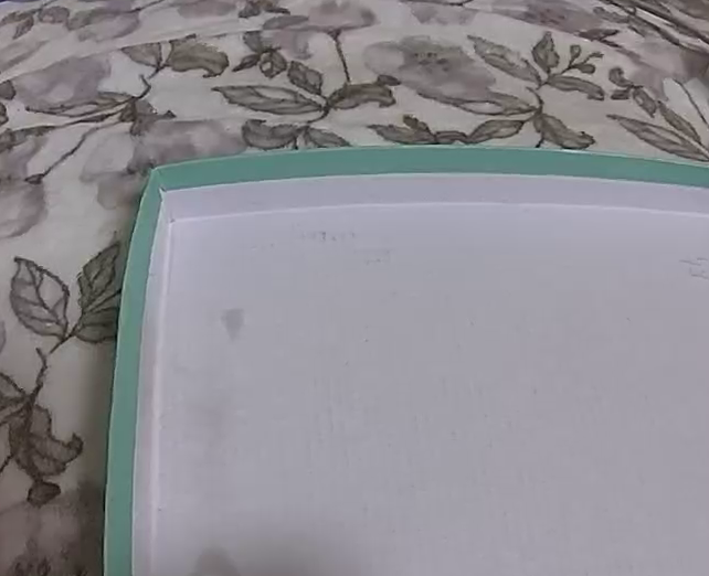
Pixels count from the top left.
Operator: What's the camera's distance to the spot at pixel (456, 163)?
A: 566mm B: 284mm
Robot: B
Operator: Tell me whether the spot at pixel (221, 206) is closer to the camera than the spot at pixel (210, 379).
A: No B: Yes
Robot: A
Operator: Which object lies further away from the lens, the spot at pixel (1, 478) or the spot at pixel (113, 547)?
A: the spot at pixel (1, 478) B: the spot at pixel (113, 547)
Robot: A
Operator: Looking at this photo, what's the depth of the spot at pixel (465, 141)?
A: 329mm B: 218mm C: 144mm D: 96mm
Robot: A
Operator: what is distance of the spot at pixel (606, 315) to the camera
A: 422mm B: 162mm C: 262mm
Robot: C
